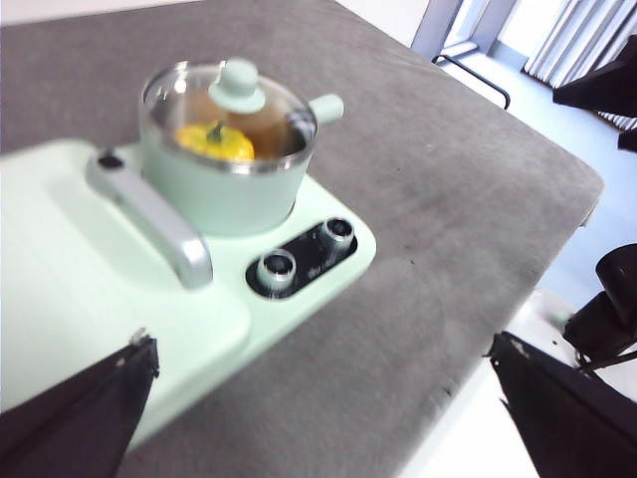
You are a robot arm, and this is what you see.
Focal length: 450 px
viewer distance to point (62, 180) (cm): 37.4
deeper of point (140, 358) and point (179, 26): point (179, 26)
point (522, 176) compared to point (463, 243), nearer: point (463, 243)
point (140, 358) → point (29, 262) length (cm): 26.2
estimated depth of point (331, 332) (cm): 44.7
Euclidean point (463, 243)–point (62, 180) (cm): 45.9
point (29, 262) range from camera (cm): 31.8
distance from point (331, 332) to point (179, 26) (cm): 61.1
